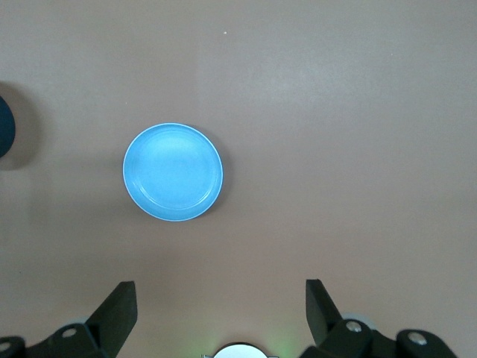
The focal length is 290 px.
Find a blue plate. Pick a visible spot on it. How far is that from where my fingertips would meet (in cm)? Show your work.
Where the fingertips would meet: pixel (221, 285), depth ≈ 16.4 cm
Blue plate: pixel (173, 171), depth ≈ 58.1 cm
Forward = object depth - fingertip depth = 58.1 - 16.4 = 41.7 cm
Right of the fingertips ≈ -12.4 cm
Down from the fingertips ≈ -7.6 cm
Distance = √(forward² + right² + down²) = √(41.7² + (-12.4)² + (-7.6)²) = 44.2 cm
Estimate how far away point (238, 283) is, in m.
0.642
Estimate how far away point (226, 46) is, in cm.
53.4
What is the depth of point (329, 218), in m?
0.606
